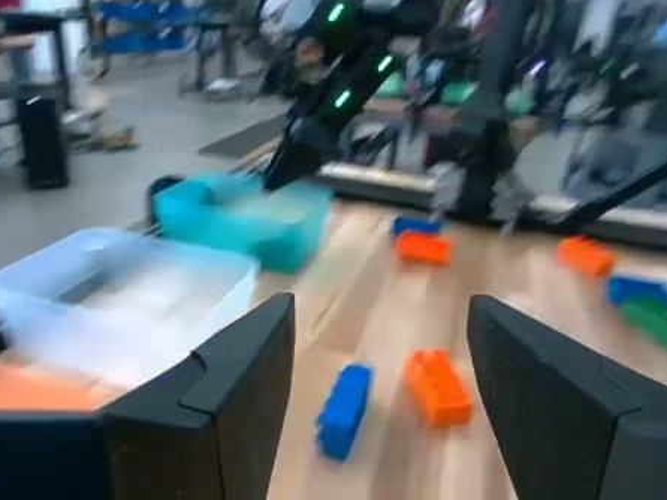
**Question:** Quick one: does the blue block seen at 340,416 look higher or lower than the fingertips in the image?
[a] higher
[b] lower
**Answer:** b

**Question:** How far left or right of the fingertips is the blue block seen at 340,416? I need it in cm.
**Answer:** left by 1.5 cm

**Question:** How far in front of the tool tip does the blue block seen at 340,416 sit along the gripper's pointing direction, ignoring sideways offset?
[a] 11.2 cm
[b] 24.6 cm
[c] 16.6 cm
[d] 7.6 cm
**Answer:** c

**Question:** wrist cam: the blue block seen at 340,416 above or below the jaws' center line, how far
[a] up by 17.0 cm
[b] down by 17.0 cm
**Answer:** b

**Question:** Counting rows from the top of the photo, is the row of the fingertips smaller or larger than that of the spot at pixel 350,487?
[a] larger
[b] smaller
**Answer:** b

